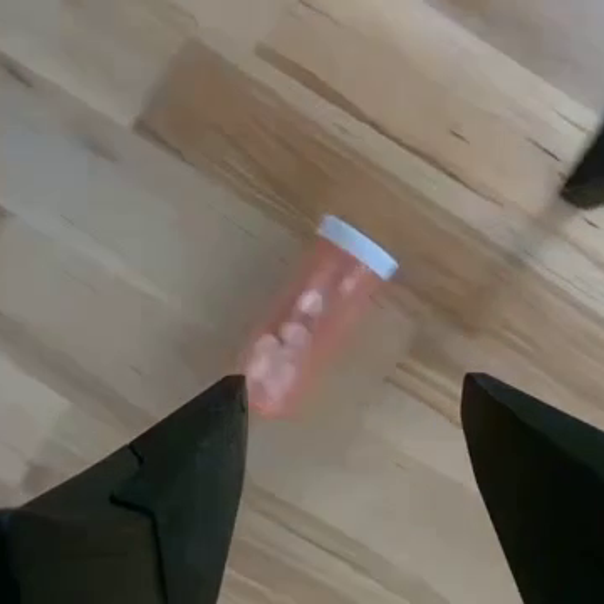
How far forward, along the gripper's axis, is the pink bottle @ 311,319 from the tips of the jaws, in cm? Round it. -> Roughly 8 cm.
